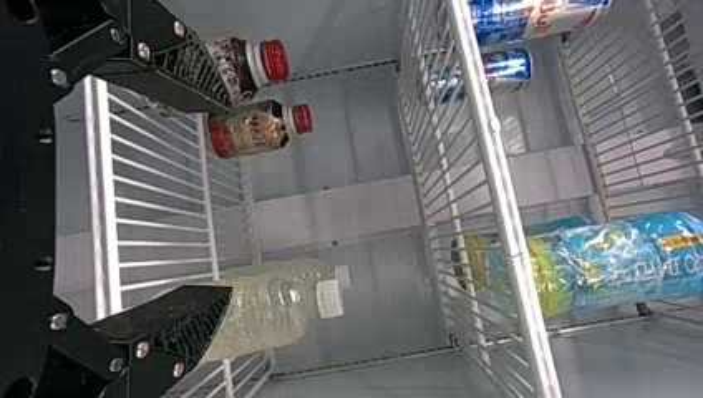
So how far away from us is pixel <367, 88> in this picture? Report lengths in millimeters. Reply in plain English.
628 millimetres, roughly.
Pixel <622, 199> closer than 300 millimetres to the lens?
No.
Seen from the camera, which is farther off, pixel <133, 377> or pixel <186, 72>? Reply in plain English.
My answer is pixel <186, 72>.
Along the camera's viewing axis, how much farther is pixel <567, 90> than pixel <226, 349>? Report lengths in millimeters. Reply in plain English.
Approximately 337 millimetres.
